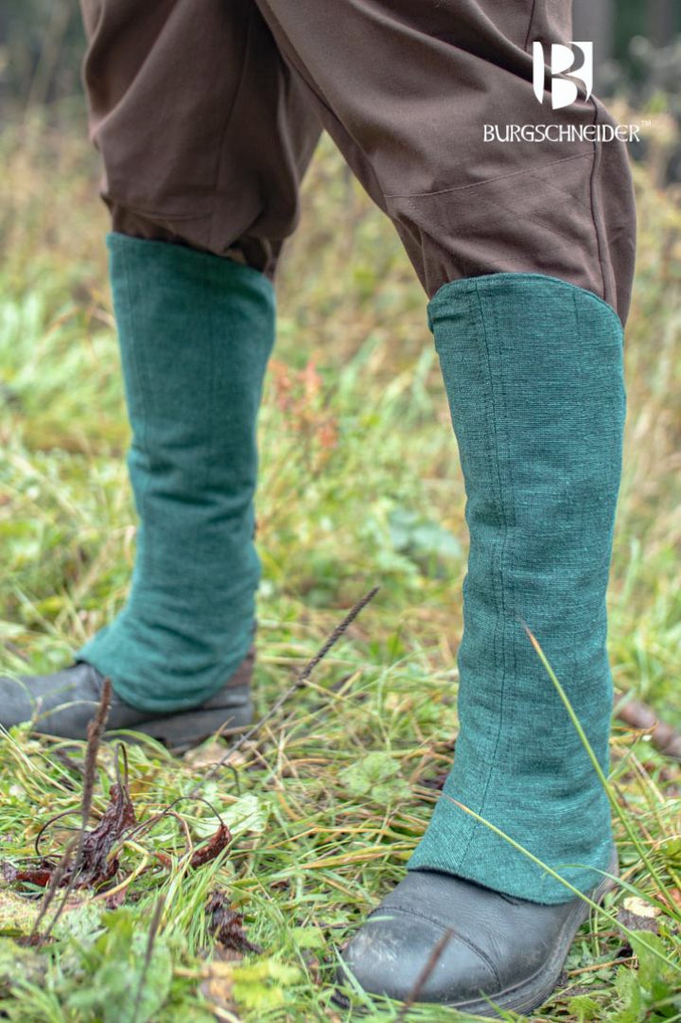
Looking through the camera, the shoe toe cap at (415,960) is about 0.946m away.
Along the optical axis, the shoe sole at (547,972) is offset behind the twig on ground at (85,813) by 0.133m.
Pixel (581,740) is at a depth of 1.021m.
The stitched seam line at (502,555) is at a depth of 0.997m.
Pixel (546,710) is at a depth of 1.004m.
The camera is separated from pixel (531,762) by 1.008m.
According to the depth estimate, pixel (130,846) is 1.021m from the camera.
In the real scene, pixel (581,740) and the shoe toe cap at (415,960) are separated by 0.189m, point to point.
